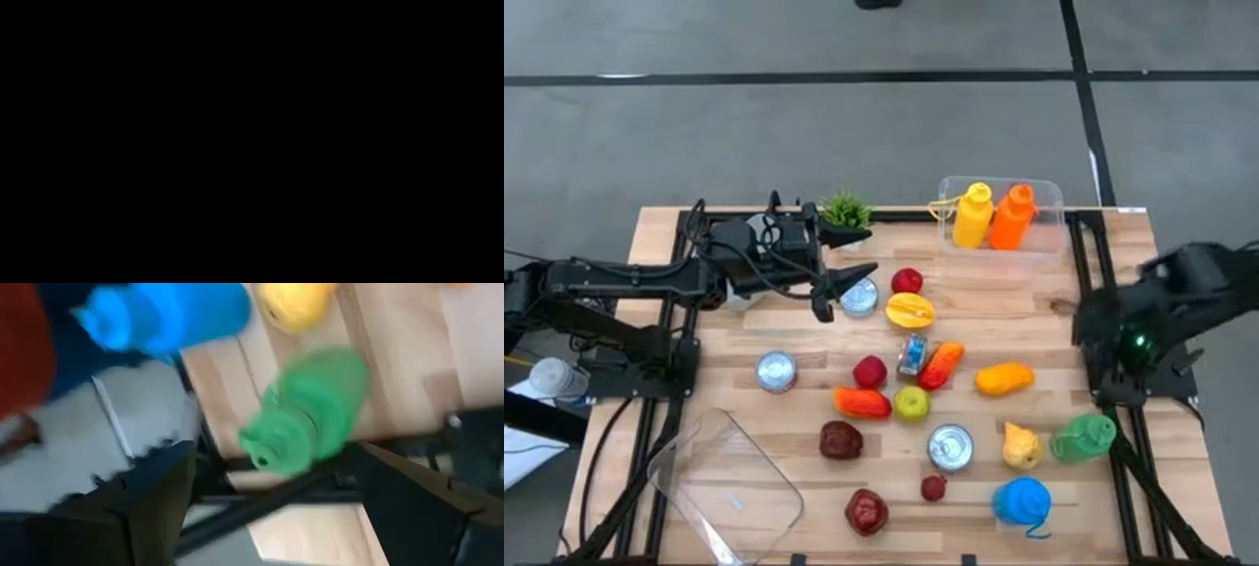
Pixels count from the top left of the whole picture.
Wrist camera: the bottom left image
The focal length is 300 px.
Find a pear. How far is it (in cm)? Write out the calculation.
Location: (301, 293)
Edge pixels: (259, 304), (336, 288)
Apparent size = √((336 − 259)² + (304 − 288)²) = 79 px
Real size ≈ 7.6 cm
Distance = focal length × real size ÷ apparent size = 300 × 7.6 ÷ 79 = 28.9 cm
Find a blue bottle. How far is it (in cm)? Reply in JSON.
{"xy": [168, 310], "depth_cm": 25.0}
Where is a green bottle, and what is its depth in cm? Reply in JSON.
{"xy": [310, 415], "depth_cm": 19.1}
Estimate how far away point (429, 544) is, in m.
0.068
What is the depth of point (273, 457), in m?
0.179
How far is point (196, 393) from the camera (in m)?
0.454
